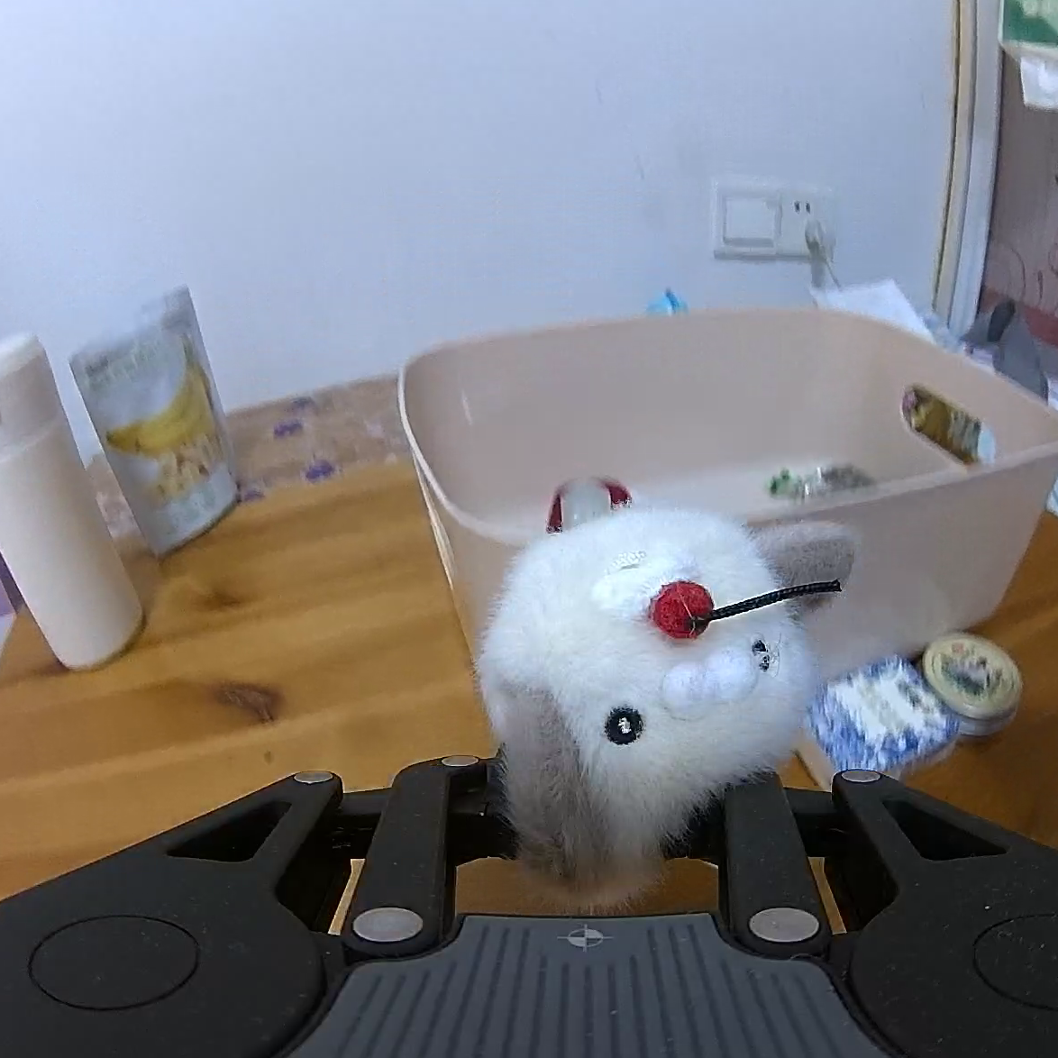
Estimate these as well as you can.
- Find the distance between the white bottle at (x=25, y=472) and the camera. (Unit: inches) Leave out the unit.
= 9.2
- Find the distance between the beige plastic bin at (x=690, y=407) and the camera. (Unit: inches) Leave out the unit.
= 15.6
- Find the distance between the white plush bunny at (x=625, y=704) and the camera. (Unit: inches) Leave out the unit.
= 4.0
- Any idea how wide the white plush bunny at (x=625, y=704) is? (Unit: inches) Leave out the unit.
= 2.2
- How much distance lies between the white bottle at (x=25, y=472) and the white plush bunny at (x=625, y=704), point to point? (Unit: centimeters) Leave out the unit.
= 30.8
